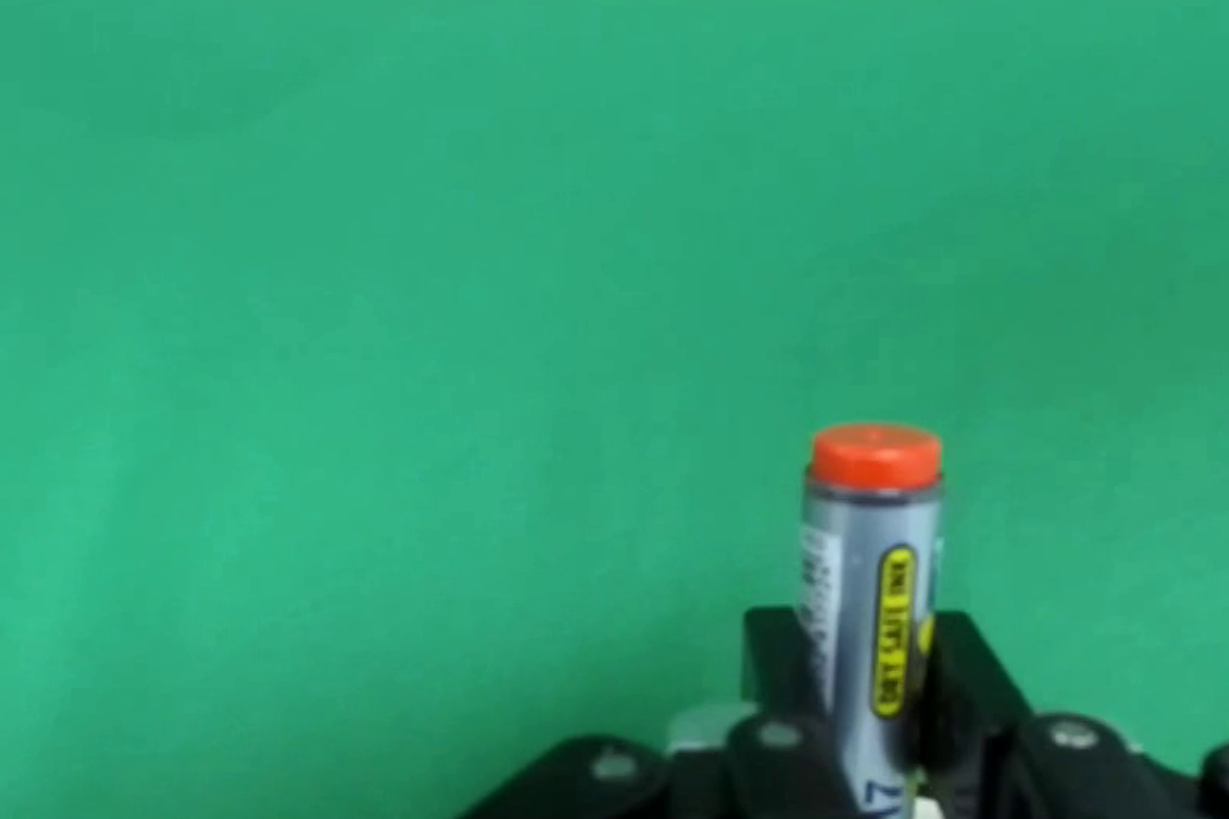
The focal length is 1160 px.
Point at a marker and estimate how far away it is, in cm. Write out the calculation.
Position in the image: (873, 472)
Edge pixels: (801, 623), (930, 634)
Size in pixels = √((930 − 801)² + (634 − 623)²) = 129 px
Actual size ≈ 1.7 cm
Depth = focal length × actual size / size in pixels = 1160 × 1.7 / 129 = 15.3 cm
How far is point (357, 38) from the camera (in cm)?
35.7
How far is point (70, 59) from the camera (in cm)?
36.1
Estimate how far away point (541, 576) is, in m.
0.313
